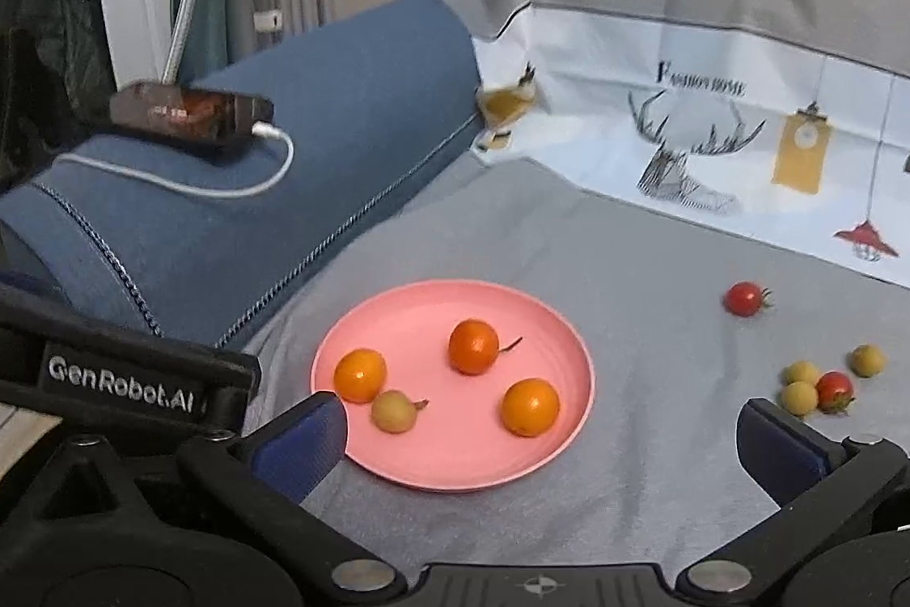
What distance separates the cherry tomato near (x=833, y=386) from the camera? Measure in centimetres. Answer in a sentence.
In camera coordinates, the cherry tomato near (x=833, y=386) has a depth of 43.0 cm.
Determine the physical width of the orange fruit near (x=528, y=411). Measure in centimetres. Answer in a sentence.
The estimated width of the orange fruit near (x=528, y=411) is 3.7 cm.
Report the depth value at the orange fruit near (x=528, y=411). Measure in centimetres. Answer in a sentence.
The orange fruit near (x=528, y=411) lies at roughly 38.9 cm from the camera.
